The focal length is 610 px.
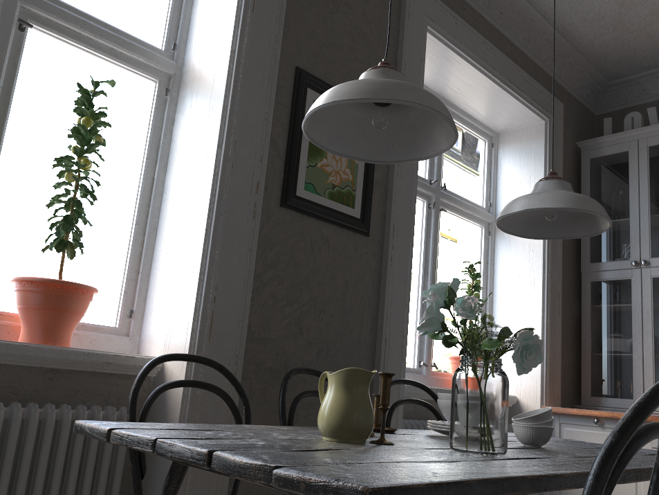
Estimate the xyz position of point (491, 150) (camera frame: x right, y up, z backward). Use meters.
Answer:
(1.17, 0.70, -4.41)

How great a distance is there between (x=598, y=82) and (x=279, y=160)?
322 centimetres

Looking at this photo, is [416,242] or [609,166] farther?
[416,242]

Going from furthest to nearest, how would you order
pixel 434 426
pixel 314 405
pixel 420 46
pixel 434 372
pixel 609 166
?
1. pixel 609 166
2. pixel 434 372
3. pixel 420 46
4. pixel 314 405
5. pixel 434 426

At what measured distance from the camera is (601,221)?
2081 mm

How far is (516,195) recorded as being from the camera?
422 cm

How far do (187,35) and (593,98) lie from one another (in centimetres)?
341

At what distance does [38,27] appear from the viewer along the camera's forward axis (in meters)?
2.29

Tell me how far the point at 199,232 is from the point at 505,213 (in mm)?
1080

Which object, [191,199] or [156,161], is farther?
[156,161]

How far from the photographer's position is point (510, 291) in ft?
13.4

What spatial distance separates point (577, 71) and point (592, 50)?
257mm

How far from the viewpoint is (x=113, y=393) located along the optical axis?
7.03ft

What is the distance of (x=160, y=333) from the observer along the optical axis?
7.48ft

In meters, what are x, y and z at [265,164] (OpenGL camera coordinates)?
(-0.25, 0.32, -2.39)

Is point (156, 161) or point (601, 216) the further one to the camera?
point (156, 161)

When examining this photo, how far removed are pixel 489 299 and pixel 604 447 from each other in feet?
11.3

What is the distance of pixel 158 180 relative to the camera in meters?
2.52

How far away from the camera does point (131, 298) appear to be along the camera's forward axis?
2.41 metres

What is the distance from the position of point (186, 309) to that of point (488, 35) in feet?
8.70

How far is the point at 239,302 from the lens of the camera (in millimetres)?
2248

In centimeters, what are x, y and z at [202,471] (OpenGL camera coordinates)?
(-43, -75, -208)

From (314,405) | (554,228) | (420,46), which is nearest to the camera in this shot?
(554,228)
